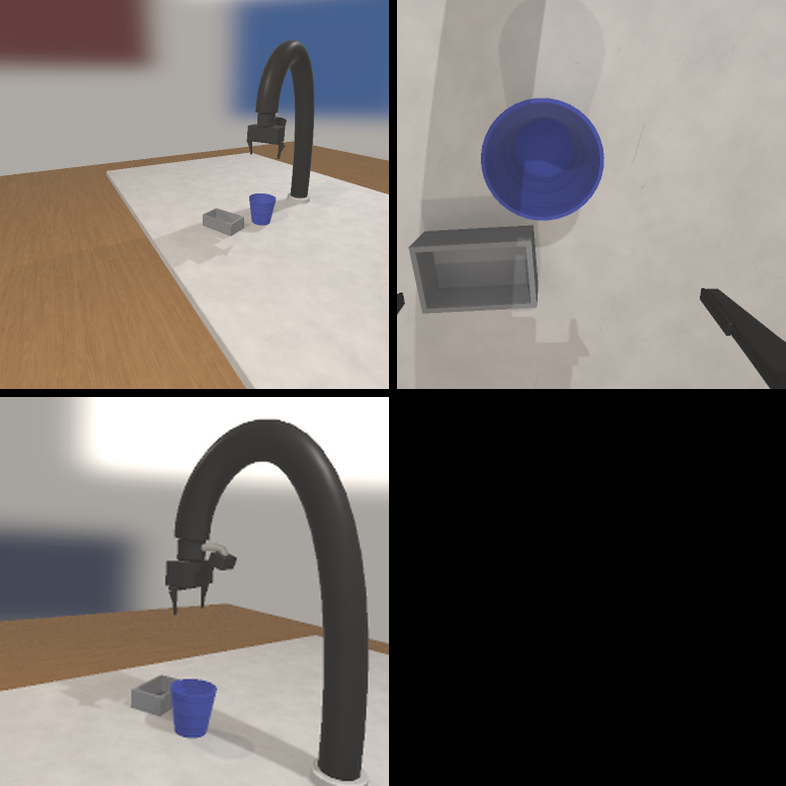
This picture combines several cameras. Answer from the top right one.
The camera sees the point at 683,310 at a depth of 39.1 cm.
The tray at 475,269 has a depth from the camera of 34.3 cm.
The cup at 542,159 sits 31.9 cm from the camera.
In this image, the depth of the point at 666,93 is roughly 32.2 cm.
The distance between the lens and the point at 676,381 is 42.0 cm.
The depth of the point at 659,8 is 30.2 cm.
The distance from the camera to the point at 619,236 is 35.6 cm.
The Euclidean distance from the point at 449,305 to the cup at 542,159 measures 17.9 cm.
